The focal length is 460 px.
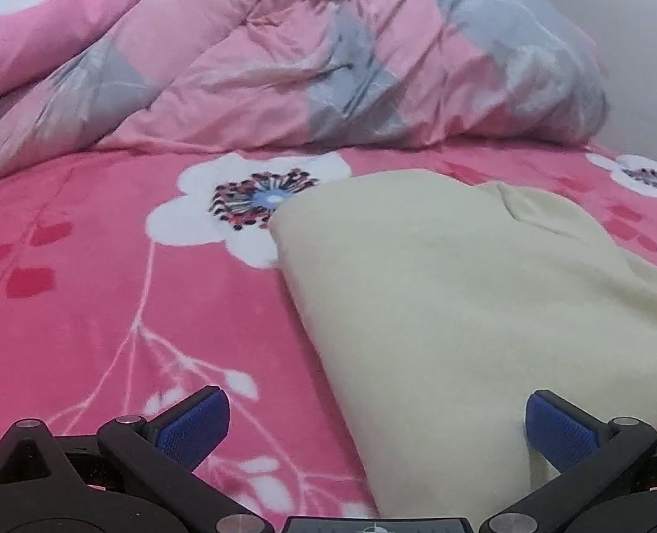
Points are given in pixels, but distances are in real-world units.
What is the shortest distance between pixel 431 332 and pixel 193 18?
0.63 meters

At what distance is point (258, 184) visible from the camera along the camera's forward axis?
1.488 feet

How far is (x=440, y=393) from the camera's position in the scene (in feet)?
0.51

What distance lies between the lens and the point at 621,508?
5.3 centimetres

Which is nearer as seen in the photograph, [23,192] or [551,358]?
[551,358]

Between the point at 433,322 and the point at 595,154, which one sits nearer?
the point at 433,322

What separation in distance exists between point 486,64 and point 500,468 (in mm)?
597

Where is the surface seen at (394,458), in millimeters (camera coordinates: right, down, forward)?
(22, 65, 145)

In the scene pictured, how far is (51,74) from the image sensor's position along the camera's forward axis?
50.9cm

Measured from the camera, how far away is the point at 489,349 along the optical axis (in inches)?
6.65

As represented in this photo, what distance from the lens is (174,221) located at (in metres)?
0.38

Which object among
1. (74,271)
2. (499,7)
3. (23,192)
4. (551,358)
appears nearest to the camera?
(551,358)

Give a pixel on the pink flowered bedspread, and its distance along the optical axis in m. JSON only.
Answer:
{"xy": [68, 311], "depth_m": 0.267}

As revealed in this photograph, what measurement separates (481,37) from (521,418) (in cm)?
61.9

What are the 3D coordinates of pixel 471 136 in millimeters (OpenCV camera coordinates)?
(210, -196, 641)

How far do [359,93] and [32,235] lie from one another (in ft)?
1.31

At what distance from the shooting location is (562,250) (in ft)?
0.77

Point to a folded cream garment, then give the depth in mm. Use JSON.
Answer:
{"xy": [474, 304], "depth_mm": 193}

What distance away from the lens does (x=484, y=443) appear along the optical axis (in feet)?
0.44
